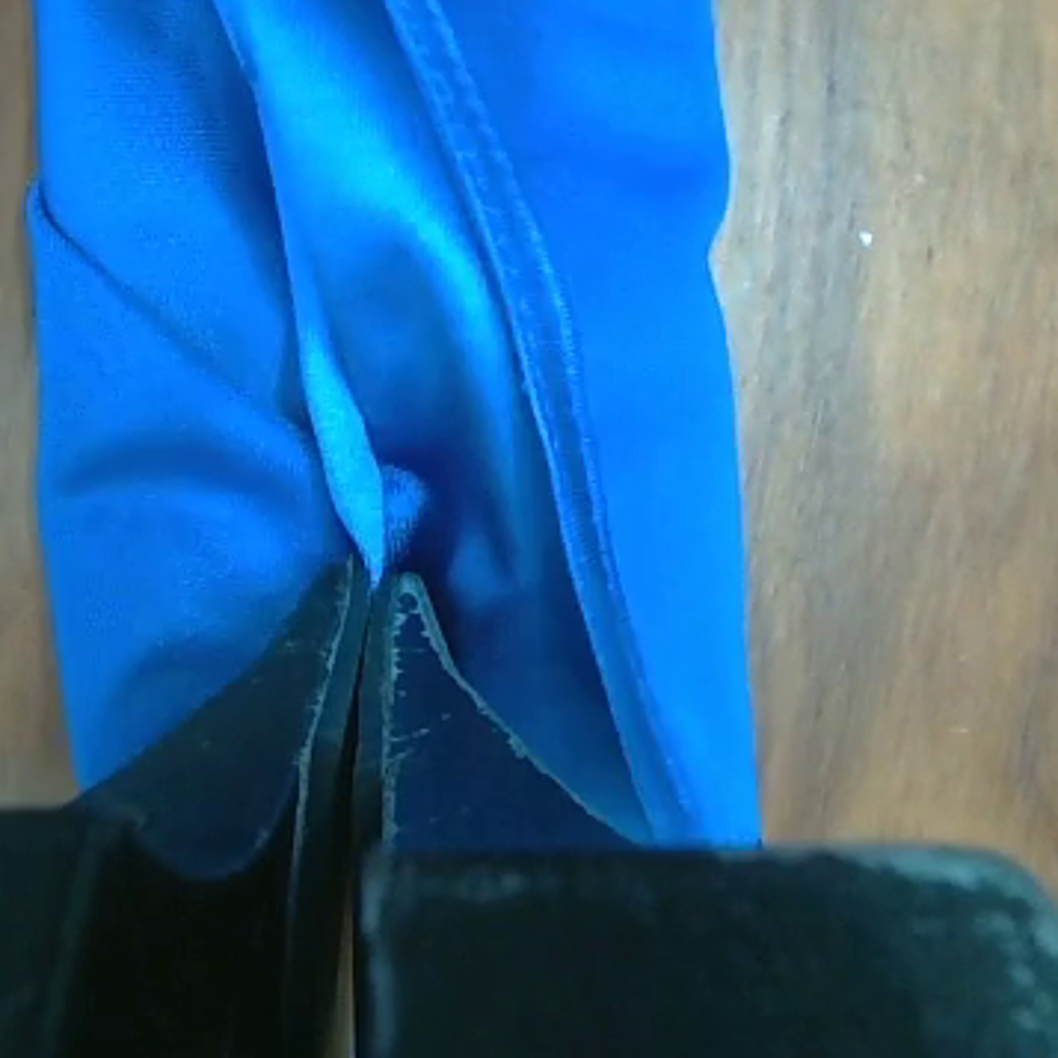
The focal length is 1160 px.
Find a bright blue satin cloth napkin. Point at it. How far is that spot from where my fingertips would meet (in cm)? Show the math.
Where the fingertips would meet: at (373, 600), depth ≈ 14.8 cm
Bright blue satin cloth napkin: at (380, 194), depth ≈ 14.2 cm
Forward = object depth − fingertip depth = 14.2 − 14.8 = -0.6 cm
Right of the fingertips ≈ 0.1 cm
Down from the fingertips ≈ -5.1 cm
Total distance = √(forward² + right² + down²) = √((-0.6)² + 0.1² + (-5.1)²) = 5.1 cm
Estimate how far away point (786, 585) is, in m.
0.17
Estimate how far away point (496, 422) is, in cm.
14.2
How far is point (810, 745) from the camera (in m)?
0.17
